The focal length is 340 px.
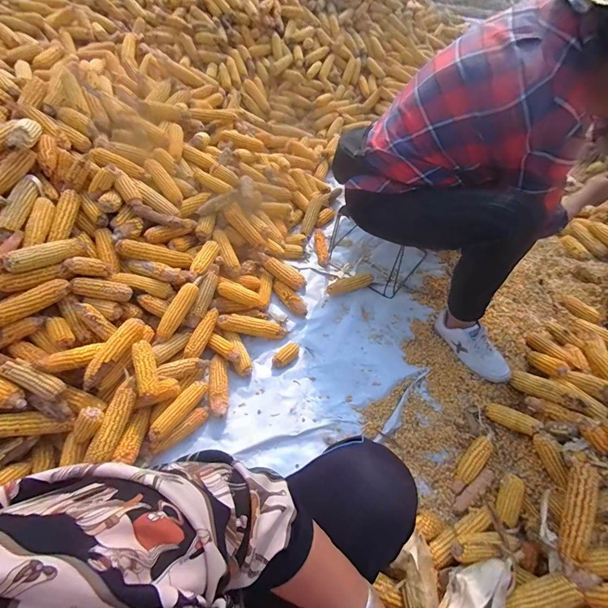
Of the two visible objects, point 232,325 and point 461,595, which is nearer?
point 461,595

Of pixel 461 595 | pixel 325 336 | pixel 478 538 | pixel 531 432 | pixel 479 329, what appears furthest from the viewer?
pixel 325 336

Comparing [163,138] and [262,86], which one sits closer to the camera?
[163,138]

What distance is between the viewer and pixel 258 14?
5.941ft

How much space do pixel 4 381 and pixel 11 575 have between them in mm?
786

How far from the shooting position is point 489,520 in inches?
30.63

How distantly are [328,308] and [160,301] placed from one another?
53.0cm

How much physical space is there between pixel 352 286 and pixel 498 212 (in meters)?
0.570

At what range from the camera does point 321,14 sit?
204.2 centimetres

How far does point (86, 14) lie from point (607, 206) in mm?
2446

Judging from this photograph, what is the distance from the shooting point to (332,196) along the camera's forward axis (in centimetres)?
151.7

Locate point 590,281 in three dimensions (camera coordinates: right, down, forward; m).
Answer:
(1.026, -0.079, 1.211)

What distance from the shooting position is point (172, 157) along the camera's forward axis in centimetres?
114.6

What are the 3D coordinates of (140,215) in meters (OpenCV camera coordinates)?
(-0.487, -0.265, 1.010)

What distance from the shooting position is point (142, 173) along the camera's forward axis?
1.066 m

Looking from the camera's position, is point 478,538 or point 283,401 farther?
point 283,401

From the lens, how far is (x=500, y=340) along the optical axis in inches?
39.73

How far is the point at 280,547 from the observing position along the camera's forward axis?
31.7cm

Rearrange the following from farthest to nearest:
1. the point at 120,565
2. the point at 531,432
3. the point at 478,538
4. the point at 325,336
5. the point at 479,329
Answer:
the point at 325,336
the point at 479,329
the point at 531,432
the point at 478,538
the point at 120,565

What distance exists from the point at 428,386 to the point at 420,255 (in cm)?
61.3

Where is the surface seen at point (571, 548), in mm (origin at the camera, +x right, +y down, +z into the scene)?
(517, 474, 655)

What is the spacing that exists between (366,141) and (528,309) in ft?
2.522

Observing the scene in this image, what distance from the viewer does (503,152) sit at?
76.2 cm
